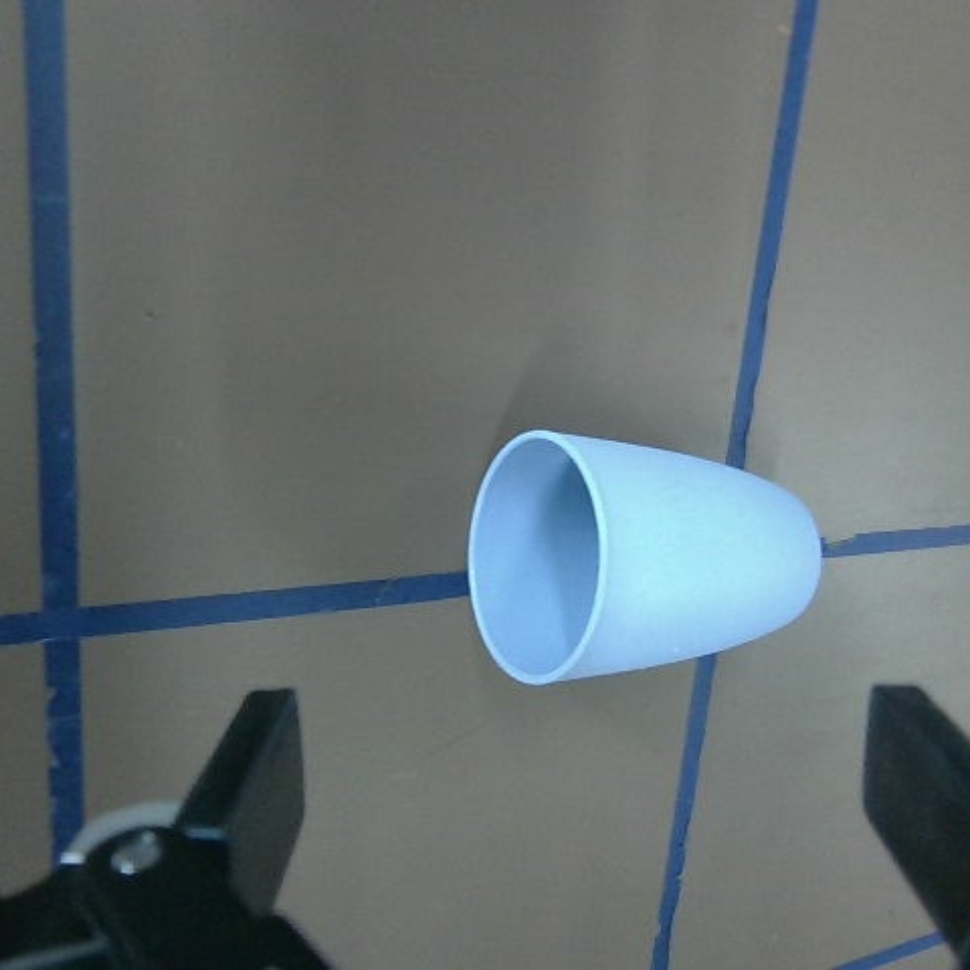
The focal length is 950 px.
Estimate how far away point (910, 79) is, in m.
0.355
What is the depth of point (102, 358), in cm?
26.6
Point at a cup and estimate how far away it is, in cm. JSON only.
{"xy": [621, 556], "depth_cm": 26.6}
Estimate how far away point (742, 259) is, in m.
0.346
